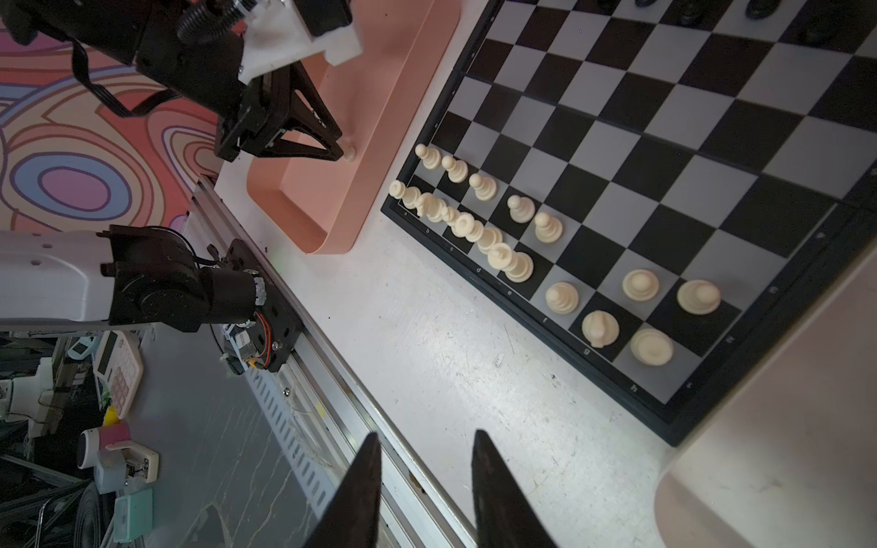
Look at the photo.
[request] Would you say the pawn located at [522, 208] is left or right of the gripper?
[reply] Right.
[request] What's the offset between my fingertips and the chessboard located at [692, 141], per axis of my own frame? No need to be exact.
[reply] Right 145 mm, up 72 mm, forward 111 mm.
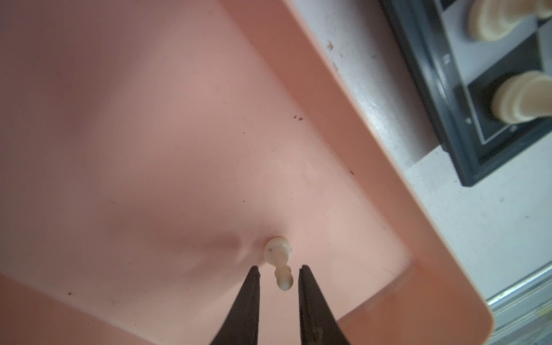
[request] Would you say the pink tray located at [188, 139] is left or right of the gripper?
[reply] Left.
[request] What's the offset between my fingertips and the pawn located at [277, 248], per axis of my own frame? No need to be exact.
[reply] Right 1 mm, up 5 mm, forward 16 mm.
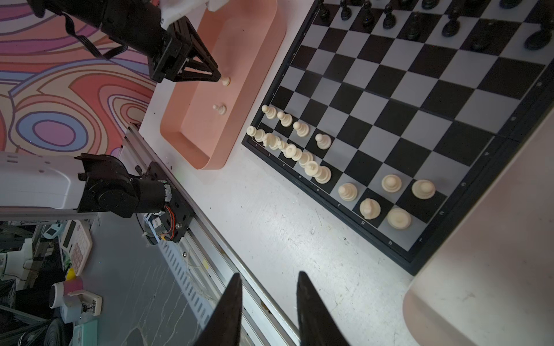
[request] Would you say the pawn located at [322, 138] is left or right of the gripper?
[reply] Right.
[request] What's the offset between my fingertips and the chessboard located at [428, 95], per axis of my own frame? No need to be exact.
[reply] Right 152 mm, up 66 mm, forward 128 mm.
